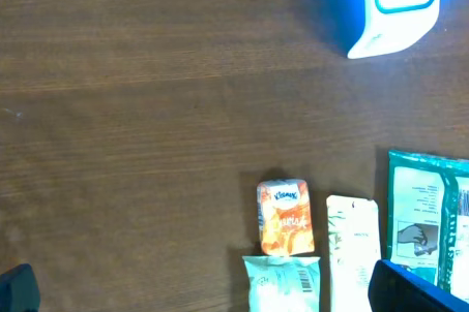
Looking at the gripper, is the pale green plastic packet at pixel 284,277 off to its left or its right?
A. left
B. right
B
Looking at the gripper, is the barcode at pixel 468,197 off to its left or its right?
A. left
B. right
B
How far forward, along the gripper's axis, is the pale green plastic packet at pixel 284,277 from the tips of the jaws?
A. 30.4 centimetres
B. 18.7 centimetres
C. 11.5 centimetres
D. 7.0 centimetres
B
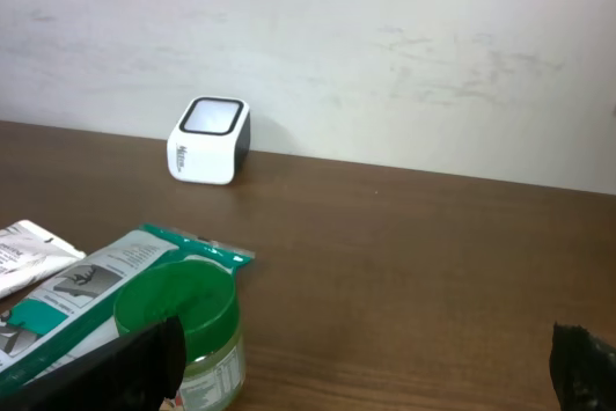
Looking at the gripper, is the pale green plastic packet off to its left or its right?
A. left
B. right
A
How far forward, along the gripper's axis, is the pale green plastic packet from the tips of the jaws?
A. 14.9 centimetres
B. 4.2 centimetres
C. 7.9 centimetres
A
